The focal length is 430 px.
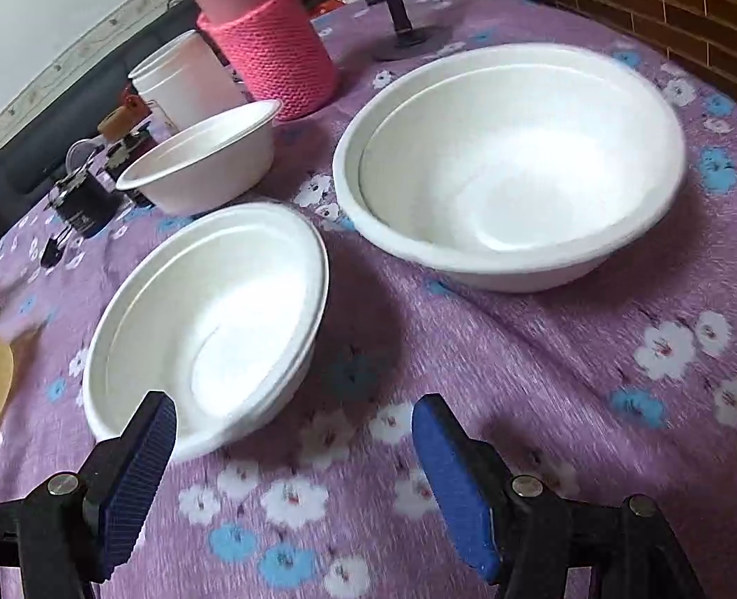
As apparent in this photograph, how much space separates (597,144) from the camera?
0.178 m

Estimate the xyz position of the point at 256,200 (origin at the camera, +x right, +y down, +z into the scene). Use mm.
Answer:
(-74, -66, 275)

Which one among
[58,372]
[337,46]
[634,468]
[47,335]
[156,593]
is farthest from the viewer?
[337,46]

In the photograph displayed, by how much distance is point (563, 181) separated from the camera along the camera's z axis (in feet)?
0.639

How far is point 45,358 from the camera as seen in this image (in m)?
0.277

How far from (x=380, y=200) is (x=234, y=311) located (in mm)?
97

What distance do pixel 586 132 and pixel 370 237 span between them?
0.130 metres

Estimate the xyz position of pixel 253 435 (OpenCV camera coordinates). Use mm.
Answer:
(-49, 61, 179)

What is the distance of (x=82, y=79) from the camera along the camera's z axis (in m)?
1.159

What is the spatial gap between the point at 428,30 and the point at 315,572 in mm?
442

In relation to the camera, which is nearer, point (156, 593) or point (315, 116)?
point (156, 593)

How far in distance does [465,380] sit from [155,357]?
0.504 ft

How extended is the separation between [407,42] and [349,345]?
31.7 centimetres

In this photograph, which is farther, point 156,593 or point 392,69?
point 392,69

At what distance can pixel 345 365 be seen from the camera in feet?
0.608

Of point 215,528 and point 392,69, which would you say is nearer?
point 215,528

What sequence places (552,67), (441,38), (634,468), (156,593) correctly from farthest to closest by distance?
(441,38) > (552,67) > (156,593) > (634,468)

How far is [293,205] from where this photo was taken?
26.4 centimetres

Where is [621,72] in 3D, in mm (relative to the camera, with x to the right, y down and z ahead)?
(123, -101, 153)

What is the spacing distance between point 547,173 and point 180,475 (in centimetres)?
23.5

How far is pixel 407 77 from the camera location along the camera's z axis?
0.678 feet

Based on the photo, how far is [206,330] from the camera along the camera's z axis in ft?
0.718

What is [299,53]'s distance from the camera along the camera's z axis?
0.300 meters
